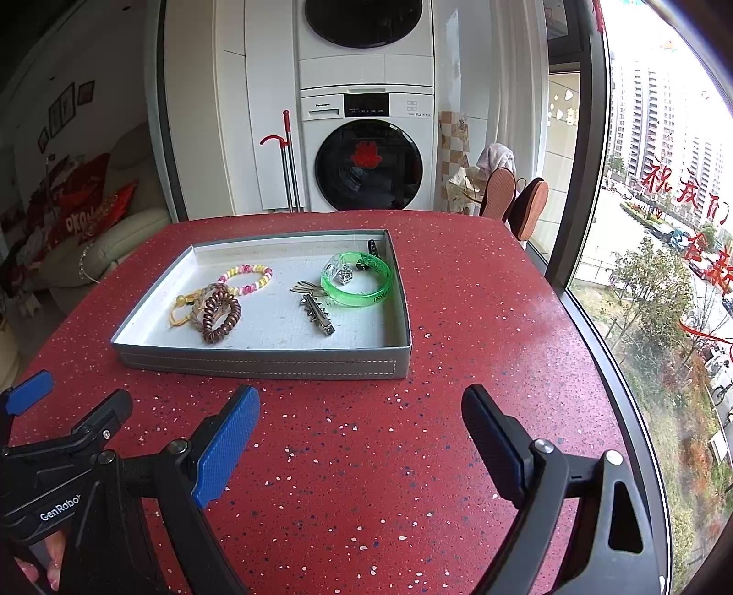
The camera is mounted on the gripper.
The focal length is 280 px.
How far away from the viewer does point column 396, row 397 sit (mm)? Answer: 204
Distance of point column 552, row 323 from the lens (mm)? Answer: 255
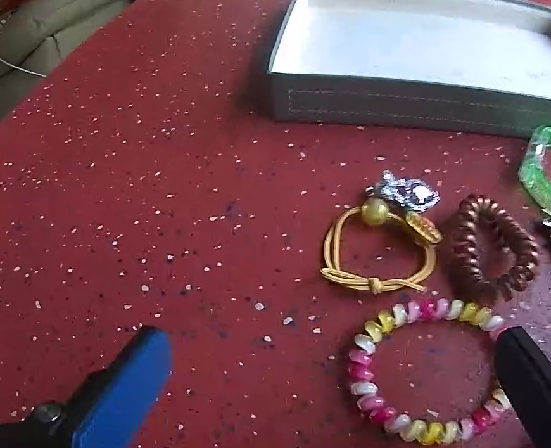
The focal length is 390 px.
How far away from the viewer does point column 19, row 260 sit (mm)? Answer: 201
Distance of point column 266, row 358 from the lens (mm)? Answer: 153
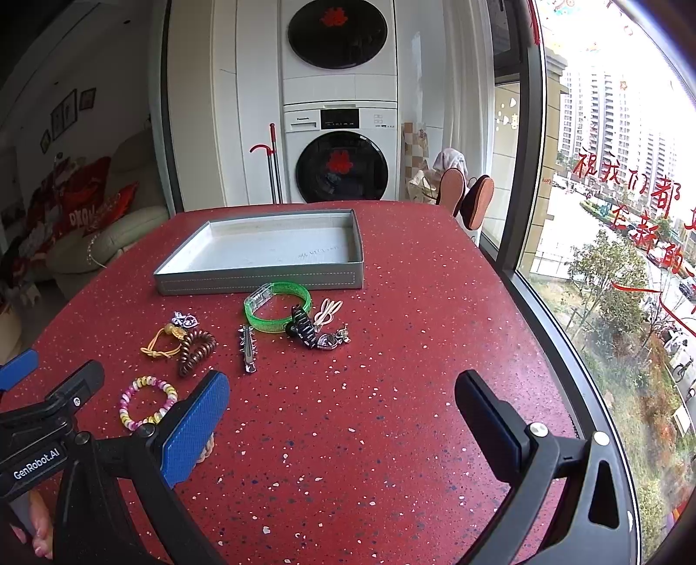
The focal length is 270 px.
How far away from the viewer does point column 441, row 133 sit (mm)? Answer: 1210
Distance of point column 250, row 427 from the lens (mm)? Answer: 179
